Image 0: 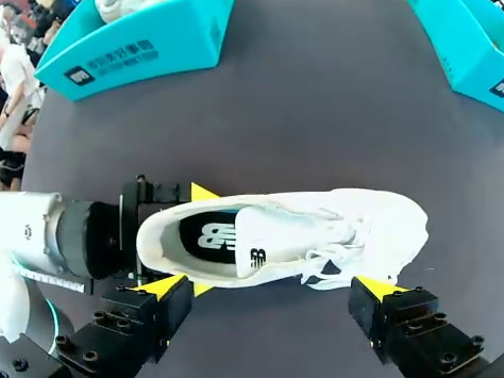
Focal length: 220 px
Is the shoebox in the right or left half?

left

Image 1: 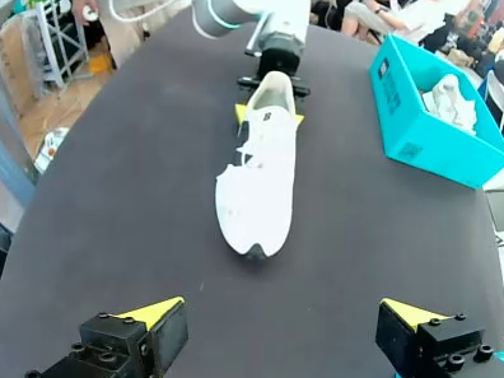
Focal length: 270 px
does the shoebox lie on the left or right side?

right

